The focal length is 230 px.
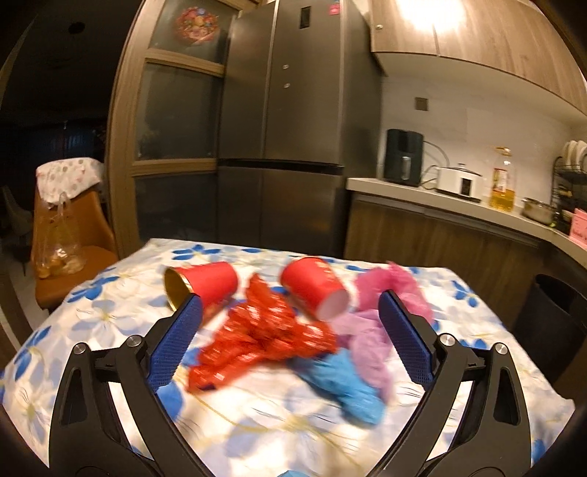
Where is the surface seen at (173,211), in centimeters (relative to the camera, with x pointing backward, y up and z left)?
(-108.5, 11.7, 63.3)

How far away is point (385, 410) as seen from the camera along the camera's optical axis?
0.14 meters

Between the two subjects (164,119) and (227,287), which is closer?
(227,287)

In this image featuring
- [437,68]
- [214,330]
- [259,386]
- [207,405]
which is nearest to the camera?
[207,405]

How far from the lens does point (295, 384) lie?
0.572 feet

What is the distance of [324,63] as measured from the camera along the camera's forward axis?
69.7cm

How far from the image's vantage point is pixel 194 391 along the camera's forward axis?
0.481ft

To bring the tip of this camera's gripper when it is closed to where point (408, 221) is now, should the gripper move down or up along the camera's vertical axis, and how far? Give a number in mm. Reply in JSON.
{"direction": "up", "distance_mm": 85}

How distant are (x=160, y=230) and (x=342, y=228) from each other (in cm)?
91.1

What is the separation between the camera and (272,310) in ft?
0.66

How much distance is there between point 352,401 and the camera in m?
0.14

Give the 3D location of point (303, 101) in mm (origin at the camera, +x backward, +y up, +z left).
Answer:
(-792, 536, -50)

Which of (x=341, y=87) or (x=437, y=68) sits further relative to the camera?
(x=437, y=68)

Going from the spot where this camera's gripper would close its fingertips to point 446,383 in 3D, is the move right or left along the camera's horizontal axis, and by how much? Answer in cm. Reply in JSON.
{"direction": "right", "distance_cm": 4.8}

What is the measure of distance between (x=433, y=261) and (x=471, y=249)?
175 millimetres

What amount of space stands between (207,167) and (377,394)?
4.171ft

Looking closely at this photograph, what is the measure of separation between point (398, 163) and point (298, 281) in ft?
3.27

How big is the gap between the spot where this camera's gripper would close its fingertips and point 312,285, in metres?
0.14

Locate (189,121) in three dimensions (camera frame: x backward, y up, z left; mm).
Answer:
(-1029, 618, 557)

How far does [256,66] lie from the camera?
867 mm

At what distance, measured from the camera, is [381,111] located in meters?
1.20

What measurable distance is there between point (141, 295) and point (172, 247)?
0.20 metres

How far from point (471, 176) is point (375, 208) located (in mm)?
544

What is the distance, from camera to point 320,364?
0.17 m

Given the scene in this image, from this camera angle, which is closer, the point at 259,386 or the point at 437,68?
the point at 259,386

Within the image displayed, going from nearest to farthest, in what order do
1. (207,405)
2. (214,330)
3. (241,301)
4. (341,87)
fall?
(207,405) → (214,330) → (241,301) → (341,87)

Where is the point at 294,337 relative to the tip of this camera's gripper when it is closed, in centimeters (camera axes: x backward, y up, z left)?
(-5.5, -5.8, -0.3)
